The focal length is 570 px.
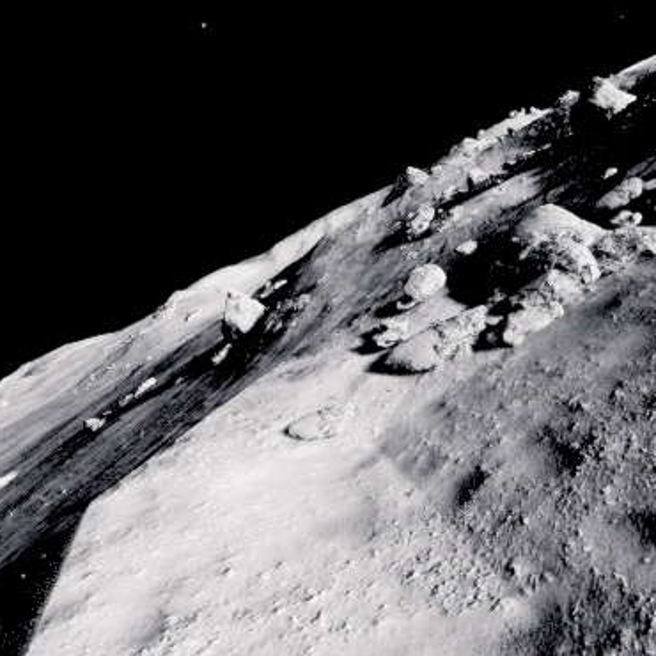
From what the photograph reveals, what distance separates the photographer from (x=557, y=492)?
16.9ft

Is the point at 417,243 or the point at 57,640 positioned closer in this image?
the point at 57,640

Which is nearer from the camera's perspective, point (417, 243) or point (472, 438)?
point (472, 438)

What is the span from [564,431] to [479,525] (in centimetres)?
146

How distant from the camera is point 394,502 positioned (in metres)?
6.33

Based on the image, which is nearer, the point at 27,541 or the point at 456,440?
the point at 456,440

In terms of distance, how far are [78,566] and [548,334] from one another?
6899 mm

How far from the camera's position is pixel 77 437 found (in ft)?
189

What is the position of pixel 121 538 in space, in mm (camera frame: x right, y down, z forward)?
(-2416, 2465, 6629)

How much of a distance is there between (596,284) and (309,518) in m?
5.99

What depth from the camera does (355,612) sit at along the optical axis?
4.63 metres

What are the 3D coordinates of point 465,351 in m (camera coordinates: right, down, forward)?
(2.25, 0.40, 9.26)

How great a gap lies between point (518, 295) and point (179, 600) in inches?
278

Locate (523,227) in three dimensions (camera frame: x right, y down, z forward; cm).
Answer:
(385, -196, 1114)

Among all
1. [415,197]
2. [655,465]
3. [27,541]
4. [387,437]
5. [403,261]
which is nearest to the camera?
[655,465]

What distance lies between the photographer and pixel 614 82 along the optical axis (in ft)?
205

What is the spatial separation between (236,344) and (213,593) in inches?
1428

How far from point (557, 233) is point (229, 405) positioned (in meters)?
6.65

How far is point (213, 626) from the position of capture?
16.0ft

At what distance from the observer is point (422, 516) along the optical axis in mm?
5864

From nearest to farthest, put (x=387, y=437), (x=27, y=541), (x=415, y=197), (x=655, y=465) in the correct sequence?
(x=655, y=465)
(x=387, y=437)
(x=27, y=541)
(x=415, y=197)

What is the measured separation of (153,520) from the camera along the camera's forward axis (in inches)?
273

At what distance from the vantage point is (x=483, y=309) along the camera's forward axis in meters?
10.0
